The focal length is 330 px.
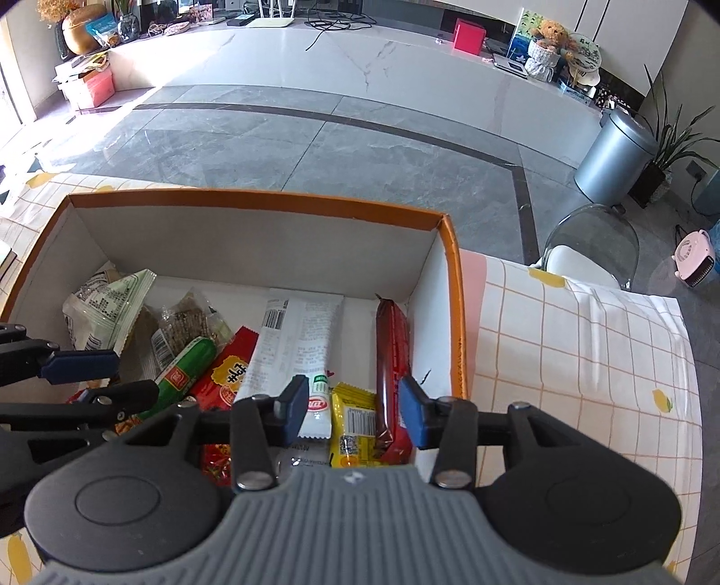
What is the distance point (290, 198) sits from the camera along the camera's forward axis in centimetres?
18.1

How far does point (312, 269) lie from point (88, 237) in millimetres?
194

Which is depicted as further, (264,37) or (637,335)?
(264,37)

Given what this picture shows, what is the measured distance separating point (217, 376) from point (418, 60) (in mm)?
1324

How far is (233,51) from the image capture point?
1.088 meters

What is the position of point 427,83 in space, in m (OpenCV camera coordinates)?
(0.276, -0.877, 1.110)

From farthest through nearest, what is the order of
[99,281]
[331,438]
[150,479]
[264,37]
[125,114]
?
[125,114] > [264,37] > [99,281] > [331,438] > [150,479]

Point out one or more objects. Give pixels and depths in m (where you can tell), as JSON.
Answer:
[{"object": "yellow packet", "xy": [356, 425], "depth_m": 0.189}, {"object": "dark red bar", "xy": [392, 356], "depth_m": 0.225}, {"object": "white packet", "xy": [297, 342], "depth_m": 0.228}, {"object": "clear chair", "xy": [590, 243]}, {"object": "checked tablecloth", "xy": [585, 360], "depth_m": 0.277}, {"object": "orange-rimmed white box", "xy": [252, 198], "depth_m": 0.181}]

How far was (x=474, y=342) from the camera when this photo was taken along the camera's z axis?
27.6 centimetres

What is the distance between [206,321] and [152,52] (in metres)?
1.742

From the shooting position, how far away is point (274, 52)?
108.8 cm

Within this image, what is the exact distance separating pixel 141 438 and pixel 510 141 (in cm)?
153.2

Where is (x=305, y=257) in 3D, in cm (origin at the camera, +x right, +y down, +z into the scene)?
(-3.5, -3.1, 22.4)

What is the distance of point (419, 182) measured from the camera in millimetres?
991

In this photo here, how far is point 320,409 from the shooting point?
0.192 m

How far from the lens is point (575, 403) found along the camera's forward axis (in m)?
0.254

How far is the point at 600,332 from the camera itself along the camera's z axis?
29.5cm

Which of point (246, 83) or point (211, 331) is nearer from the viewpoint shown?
point (211, 331)
